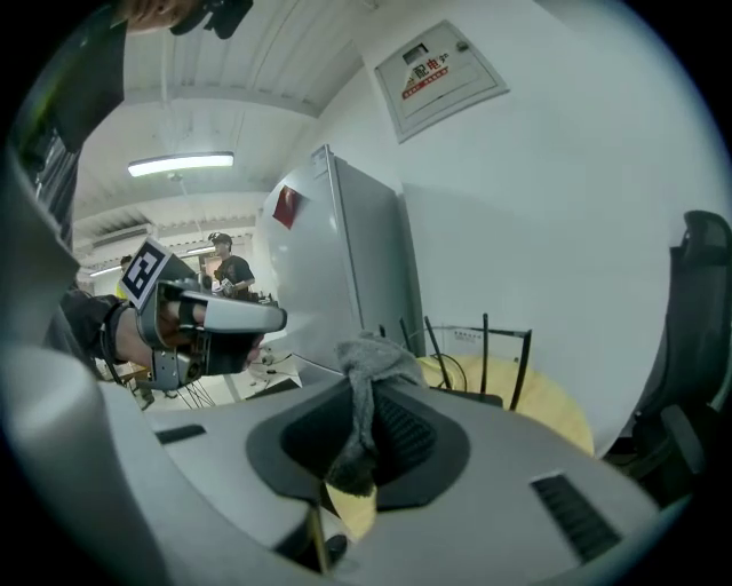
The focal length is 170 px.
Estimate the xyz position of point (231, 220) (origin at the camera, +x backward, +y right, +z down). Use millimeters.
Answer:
(-3426, -3286, -1715)

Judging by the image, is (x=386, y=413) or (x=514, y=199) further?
(x=514, y=199)

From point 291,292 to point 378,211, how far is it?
1.834ft

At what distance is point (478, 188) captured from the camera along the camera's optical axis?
0.462 meters

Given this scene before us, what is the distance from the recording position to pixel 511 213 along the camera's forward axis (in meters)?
0.411

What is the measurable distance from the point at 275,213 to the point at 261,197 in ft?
10.529

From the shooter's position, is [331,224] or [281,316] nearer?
[281,316]

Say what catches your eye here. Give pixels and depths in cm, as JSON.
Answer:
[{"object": "grey cloth", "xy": [372, 358], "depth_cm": 10.1}]

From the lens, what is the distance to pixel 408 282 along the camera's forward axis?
0.977 metres

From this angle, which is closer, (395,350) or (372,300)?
(395,350)

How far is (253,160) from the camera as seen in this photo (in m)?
1.924

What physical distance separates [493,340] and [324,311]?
627 millimetres

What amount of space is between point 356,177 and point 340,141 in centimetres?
100.1

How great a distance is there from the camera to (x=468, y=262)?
553mm

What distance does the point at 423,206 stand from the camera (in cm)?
62.6

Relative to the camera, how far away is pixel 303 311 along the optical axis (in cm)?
73.7

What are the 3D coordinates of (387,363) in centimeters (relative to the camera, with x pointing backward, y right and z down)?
(-10.0, 1.3, 4.5)

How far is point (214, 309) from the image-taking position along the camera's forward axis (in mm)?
132
